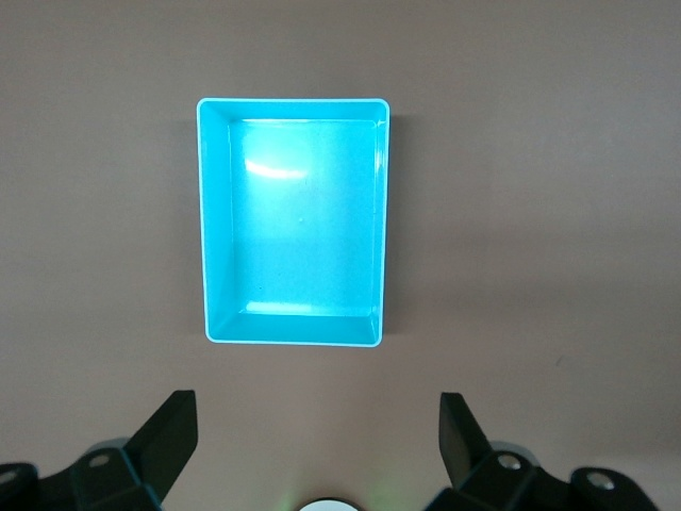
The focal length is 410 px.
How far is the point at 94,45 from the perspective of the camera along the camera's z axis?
59.9 cm

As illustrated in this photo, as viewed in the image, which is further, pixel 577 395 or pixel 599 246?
pixel 577 395

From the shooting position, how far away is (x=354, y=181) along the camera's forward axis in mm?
622

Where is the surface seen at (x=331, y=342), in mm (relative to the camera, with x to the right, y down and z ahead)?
(-17, 113, 566)

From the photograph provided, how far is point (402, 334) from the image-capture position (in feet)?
2.172

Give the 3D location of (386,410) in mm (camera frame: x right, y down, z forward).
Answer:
(71, 250, 686)

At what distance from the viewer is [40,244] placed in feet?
2.145

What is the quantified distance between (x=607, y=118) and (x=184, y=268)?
2.218ft

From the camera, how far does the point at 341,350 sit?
0.670 meters

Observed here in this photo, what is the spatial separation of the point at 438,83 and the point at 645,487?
0.750 metres

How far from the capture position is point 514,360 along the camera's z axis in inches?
26.14

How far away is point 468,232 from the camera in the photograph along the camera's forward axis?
63.0 centimetres

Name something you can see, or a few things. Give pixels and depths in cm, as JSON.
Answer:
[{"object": "blue container", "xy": [292, 104], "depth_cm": 52.8}]

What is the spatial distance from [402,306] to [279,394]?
254mm

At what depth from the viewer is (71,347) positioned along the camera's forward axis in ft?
2.243

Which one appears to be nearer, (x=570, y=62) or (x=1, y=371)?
(x=570, y=62)

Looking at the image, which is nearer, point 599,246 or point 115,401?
point 599,246

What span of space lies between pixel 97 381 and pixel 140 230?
10.85 inches
